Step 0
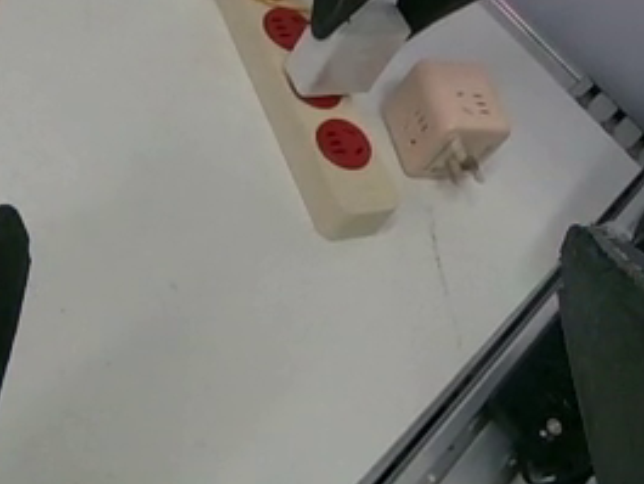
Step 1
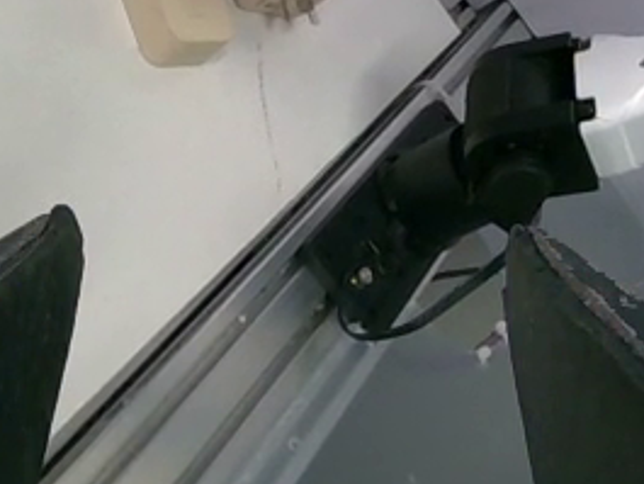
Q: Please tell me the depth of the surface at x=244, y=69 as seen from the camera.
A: 56.4 cm
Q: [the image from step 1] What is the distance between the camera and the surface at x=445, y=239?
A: 58.2 cm
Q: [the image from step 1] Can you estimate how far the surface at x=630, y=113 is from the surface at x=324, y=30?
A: 23.5 cm
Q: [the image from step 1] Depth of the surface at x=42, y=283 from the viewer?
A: 13.2 cm
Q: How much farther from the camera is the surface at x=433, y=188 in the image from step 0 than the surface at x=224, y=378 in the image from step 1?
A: 15.5 cm
